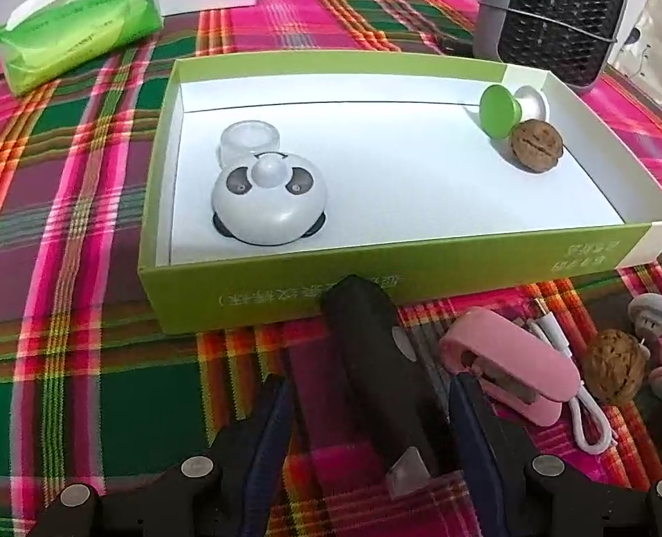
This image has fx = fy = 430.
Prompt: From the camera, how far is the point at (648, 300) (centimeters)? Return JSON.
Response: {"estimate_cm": 14.6}

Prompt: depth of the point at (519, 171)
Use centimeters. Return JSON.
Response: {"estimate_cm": 21.8}

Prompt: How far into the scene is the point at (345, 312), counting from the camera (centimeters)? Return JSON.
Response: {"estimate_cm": 12.6}

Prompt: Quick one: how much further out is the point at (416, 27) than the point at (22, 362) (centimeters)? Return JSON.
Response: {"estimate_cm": 23.7}

